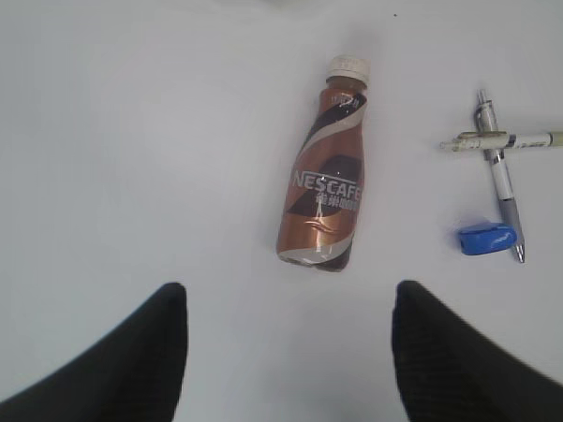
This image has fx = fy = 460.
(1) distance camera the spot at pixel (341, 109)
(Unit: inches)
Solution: Around 13.6 inches.
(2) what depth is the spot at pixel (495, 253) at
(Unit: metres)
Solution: 0.395 metres.
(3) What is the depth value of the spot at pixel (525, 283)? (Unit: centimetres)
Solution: I'd say 39.7 centimetres.
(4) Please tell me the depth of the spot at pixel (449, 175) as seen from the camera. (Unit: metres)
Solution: 0.394 metres or so.
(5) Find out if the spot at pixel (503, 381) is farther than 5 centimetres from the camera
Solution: yes
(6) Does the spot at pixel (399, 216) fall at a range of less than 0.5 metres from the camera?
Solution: yes
